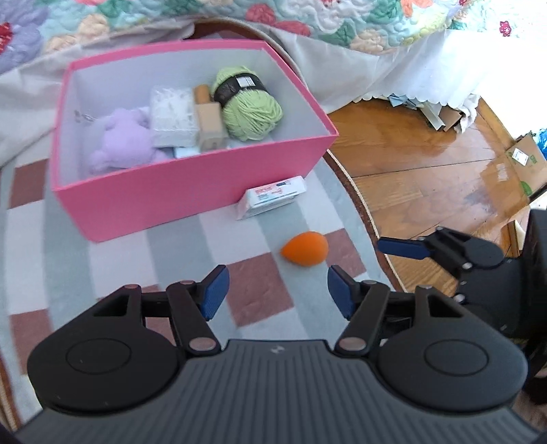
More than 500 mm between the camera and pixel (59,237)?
No.
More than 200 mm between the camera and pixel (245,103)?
Yes.
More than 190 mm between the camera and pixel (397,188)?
Yes.
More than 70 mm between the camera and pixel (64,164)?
Yes.
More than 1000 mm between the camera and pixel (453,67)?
No.
